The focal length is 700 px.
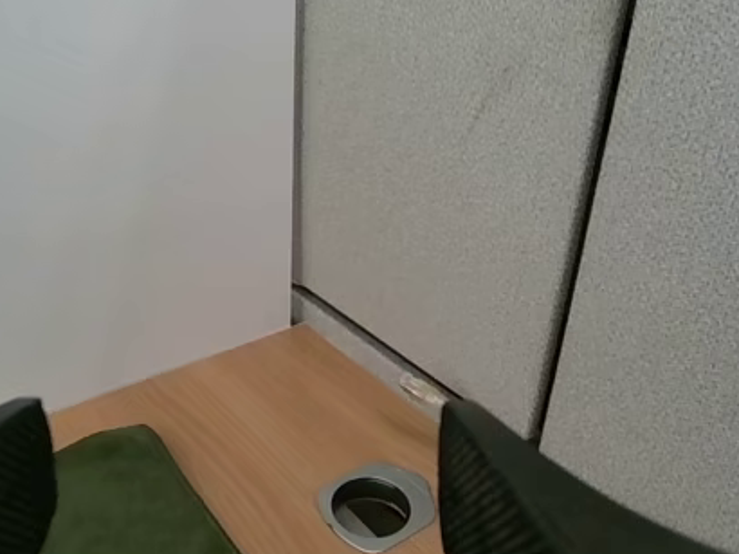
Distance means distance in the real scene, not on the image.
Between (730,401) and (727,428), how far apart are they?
18 millimetres

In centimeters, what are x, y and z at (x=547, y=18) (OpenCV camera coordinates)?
(11.0, -16.1, 43.3)

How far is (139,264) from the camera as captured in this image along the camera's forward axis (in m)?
0.548

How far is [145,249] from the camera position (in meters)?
0.545

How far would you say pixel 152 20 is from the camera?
472 millimetres

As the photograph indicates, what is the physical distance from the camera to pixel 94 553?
1.464ft

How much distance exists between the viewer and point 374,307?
629mm

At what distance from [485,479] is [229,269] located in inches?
21.26

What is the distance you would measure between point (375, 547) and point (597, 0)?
371 mm

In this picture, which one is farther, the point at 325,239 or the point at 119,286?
the point at 325,239

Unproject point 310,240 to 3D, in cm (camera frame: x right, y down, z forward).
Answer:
(-5.6, -3.5, 65.7)

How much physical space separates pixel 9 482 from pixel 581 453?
1.577ft

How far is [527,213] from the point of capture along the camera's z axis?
19.32 inches

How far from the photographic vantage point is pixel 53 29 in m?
0.431

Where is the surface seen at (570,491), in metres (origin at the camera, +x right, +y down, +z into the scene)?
(0.023, 0.024, 0.083)

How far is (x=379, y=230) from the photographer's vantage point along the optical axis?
0.592m

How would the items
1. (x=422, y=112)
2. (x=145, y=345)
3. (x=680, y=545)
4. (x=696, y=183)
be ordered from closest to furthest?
(x=680, y=545) < (x=696, y=183) < (x=422, y=112) < (x=145, y=345)

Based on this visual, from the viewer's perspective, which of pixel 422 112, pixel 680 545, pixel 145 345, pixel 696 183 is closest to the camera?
pixel 680 545

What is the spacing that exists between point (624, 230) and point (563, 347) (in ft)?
0.335

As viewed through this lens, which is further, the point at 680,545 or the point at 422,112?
the point at 422,112

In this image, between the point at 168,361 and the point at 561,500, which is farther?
the point at 168,361

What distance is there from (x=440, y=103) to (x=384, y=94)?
0.053 m

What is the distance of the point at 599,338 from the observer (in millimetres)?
482
